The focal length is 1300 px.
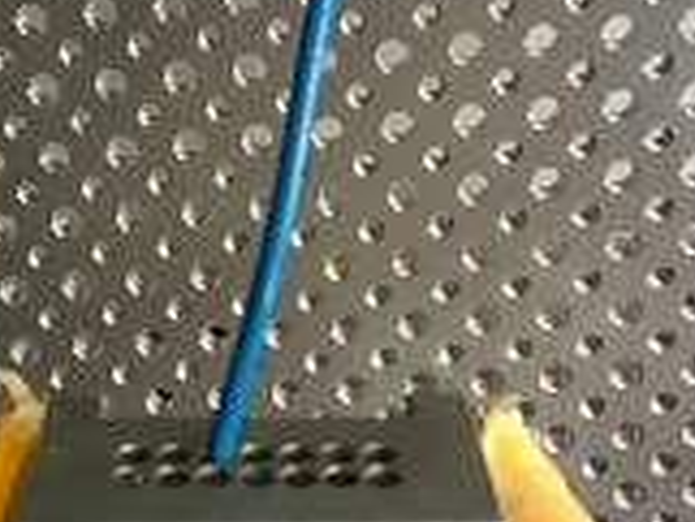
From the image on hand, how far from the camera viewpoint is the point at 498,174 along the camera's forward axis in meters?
0.371

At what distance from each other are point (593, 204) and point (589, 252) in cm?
1.4

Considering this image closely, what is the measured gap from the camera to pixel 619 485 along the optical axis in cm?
40.2

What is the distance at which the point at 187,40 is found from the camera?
1.184 ft

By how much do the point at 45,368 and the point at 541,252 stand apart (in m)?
0.154

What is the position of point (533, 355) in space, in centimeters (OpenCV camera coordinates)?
(5.4, 2.8, 38.9)

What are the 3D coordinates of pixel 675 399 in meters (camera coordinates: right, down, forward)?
(0.096, 0.041, 0.393)

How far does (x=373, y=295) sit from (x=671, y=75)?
10.3 centimetres

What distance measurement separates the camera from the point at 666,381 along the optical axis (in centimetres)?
39.0

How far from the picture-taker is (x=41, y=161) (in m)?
0.374

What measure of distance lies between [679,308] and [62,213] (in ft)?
0.594

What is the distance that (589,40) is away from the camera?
35.8 cm

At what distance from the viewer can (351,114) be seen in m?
0.366

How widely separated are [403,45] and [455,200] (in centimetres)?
4.7

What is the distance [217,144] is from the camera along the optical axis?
37.0 centimetres

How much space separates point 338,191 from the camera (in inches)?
14.87

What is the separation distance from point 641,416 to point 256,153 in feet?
0.454

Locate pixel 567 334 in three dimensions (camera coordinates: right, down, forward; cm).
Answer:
(6.4, 2.1, 38.6)
